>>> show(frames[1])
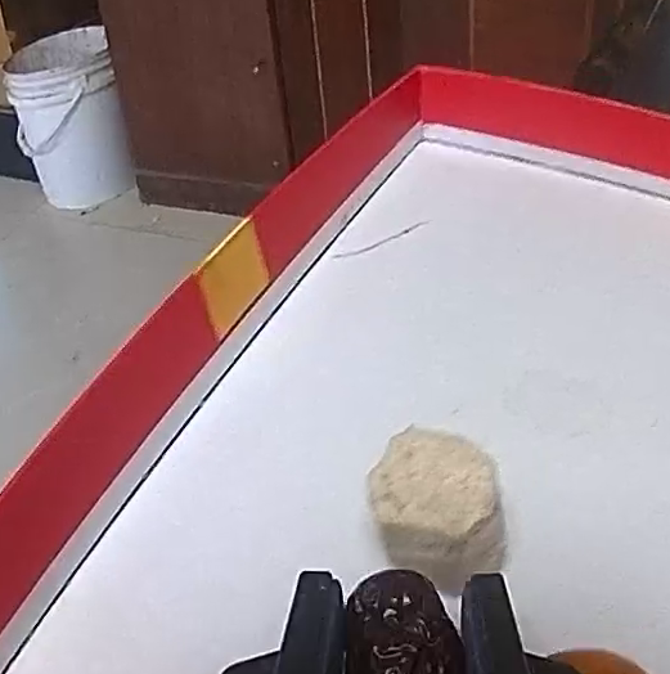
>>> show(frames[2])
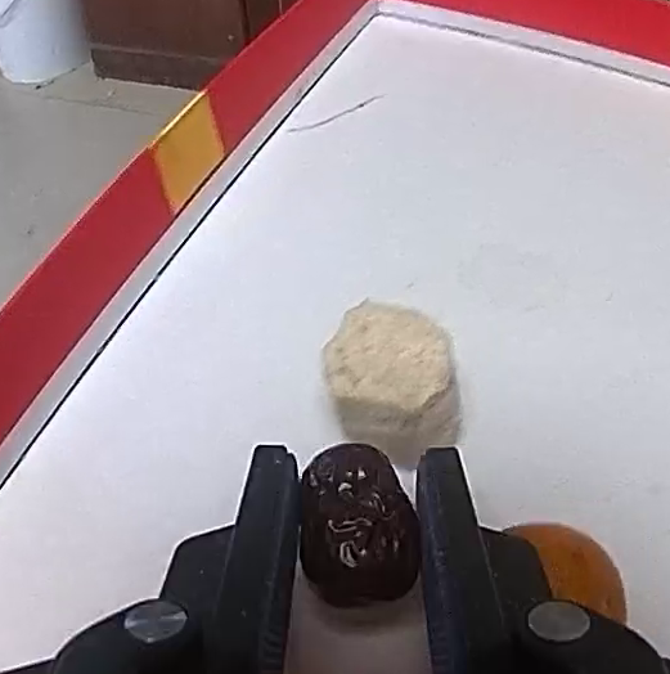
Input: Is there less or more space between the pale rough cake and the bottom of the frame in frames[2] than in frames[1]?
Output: more
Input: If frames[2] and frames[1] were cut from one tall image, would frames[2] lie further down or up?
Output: down
